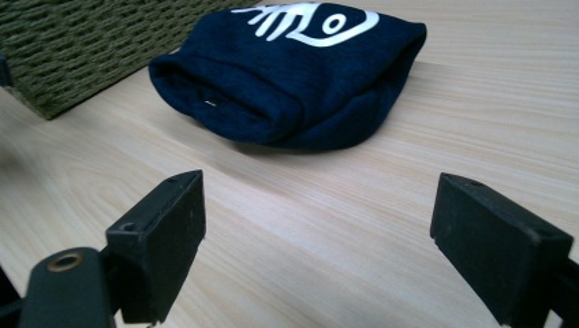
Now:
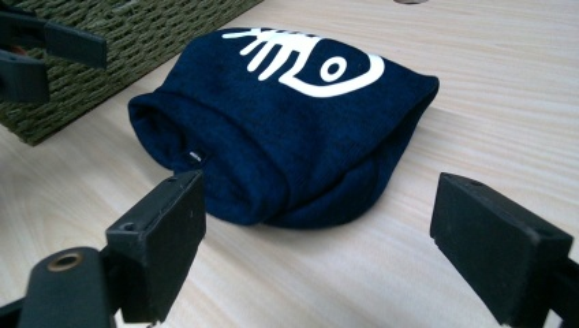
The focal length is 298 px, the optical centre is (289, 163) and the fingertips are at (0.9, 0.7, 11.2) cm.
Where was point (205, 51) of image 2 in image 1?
[216, 22]
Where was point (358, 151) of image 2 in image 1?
[361, 78]
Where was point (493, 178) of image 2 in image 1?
[481, 104]
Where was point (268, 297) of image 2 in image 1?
[290, 204]
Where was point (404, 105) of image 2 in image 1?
[399, 42]
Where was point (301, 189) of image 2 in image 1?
[314, 108]
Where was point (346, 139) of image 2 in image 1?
[350, 71]
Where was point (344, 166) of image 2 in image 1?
[350, 91]
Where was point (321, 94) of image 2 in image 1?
[325, 44]
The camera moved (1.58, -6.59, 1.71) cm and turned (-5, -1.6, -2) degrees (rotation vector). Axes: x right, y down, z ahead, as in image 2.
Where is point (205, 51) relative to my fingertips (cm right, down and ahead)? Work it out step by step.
Match in image 1: (216, 22)
Lens distortion: small
Without the rotation = (216, 22) rotated by (5, 1.6, 2) degrees = (227, -13)
Shift in y = -13 - 51 = -64 px
Pixels from centre = -13 - 163 = -176 px
Depth = (focal length × move down - pixels from centre × move ahead) / shift = (298 × (-6.59) - (-176) × 1.71) / (-64) = (-1963.82 - (-300.96)) / (-64) = -1662.86 / (-64) = 26.0 cm
Right of the camera = (x - centre x) × depth / focal length = (205 - 289) × 26.0 / 298 = -7.3 cm
Down from the camera = (y - centre y) × depth / focal length = (51 - 163) × 26.0 / 298 = -9.8 cm
From the fingertips = (right, down, depth) - fingertips = (-7.3, -9.8, 26.0) - (0.9, 0.7, 11.2) = (-8.2, -10.5, 14.8) cm
Between the fingers? no
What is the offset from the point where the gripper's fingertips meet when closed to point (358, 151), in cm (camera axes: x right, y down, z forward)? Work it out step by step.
Match in image 1: (361, 78)
Lens distortion: small
Without the rotation = (361, 78) rotated by (5, 1.6, 2) degrees = (376, 51)
Shift in y = 51 - 151 = -100 px
Pixels from centre = 51 - 163 = -112 px
Depth = (focal length × move down - pixels from centre × move ahead) / shift = (298 × (-6.59) - (-112) × 1.71) / (-100) = (-1963.82 - (-191.52)) / (-100) = -1772.3 / (-100) = 17.7 cm
Right of the camera = (x - centre x) × depth / focal length = (358 - 289) × 17.7 / 298 = 4.1 cm
Down from the camera = (y - centre y) × depth / focal length = (151 - 163) × 17.7 / 298 = -0.7 cm
From the fingertips = (right, down, depth) - fingertips = (4.1, -0.7, 17.7) - (0.9, 0.7, 11.2) = (3.2, -1.4, 6.5) cm
Between the fingers? no
